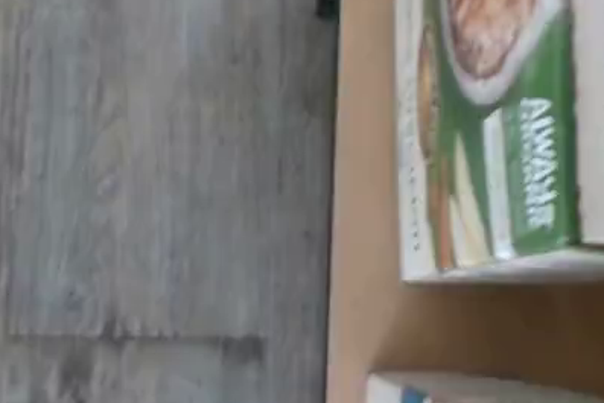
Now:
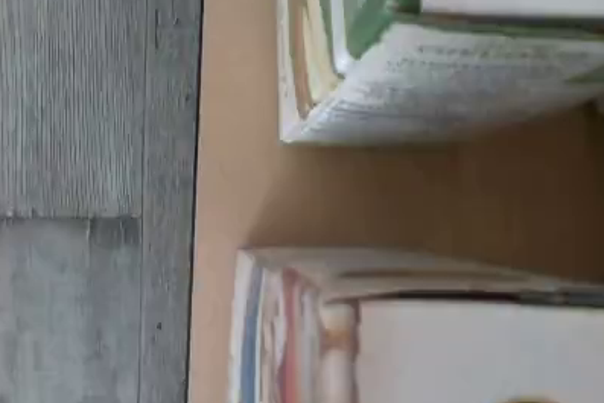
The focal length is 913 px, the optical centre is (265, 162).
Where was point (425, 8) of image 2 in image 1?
[584, 240]
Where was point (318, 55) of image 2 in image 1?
[473, 239]
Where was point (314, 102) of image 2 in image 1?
[459, 267]
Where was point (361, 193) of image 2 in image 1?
[471, 326]
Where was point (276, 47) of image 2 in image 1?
[396, 202]
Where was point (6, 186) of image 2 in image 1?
[152, 310]
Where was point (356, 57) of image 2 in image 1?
[520, 255]
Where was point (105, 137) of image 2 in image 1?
[236, 268]
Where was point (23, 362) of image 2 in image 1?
out of view
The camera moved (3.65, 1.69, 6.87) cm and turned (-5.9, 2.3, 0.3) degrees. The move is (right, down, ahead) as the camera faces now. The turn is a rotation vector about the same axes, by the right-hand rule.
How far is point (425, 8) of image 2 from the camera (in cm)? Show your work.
In image 1: (584, 240)
Lens distortion: small
Corrected for the turn = (584, 240) rotated by (5.9, -2.3, -0.3) degrees = (543, 144)
Disparity in y = 144 - 8 = 136 px
Pixels from centre = 144 - 162 = -18 px
Depth = (focal length · move down - pixels from centre · move ahead) / disparity = (913 · 1.69 - (-18) · 6.87) / 136 = (1542.97 - (-123.66)) / 136 = 1666.63 / 136 = 12.3 cm
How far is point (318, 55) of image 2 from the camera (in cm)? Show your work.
In image 1: (473, 239)
Lens distortion: small
Corrected for the turn = (473, 239) rotated by (5.9, -2.3, -0.3) degrees = (434, 144)
Disparity in x = 434 - 318 = 116 px
Pixels from centre = 434 - 265 = 169 px
Depth = (focal length · move right - pixels from centre · move ahead) / disparity = (913 · 3.65 - 169 · 6.87) / 116 = (3332.45 - 1161.03) / 116 = 2171.42 / 116 = 18.7 cm
